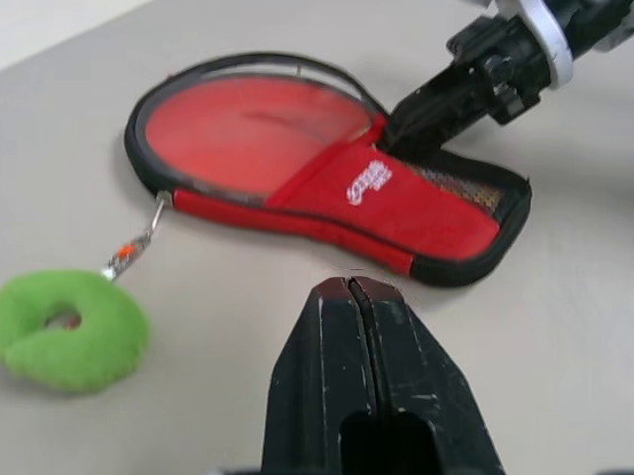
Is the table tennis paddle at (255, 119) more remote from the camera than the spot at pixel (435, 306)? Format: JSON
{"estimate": true}
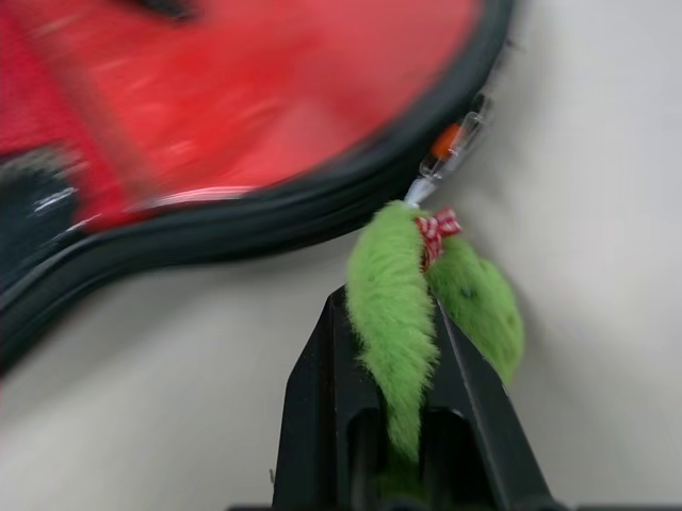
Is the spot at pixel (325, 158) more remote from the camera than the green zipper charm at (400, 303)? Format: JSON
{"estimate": true}
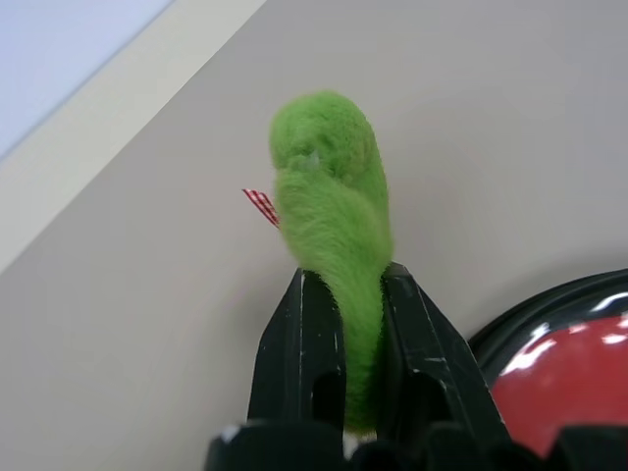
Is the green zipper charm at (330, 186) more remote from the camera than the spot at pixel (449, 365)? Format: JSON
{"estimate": true}
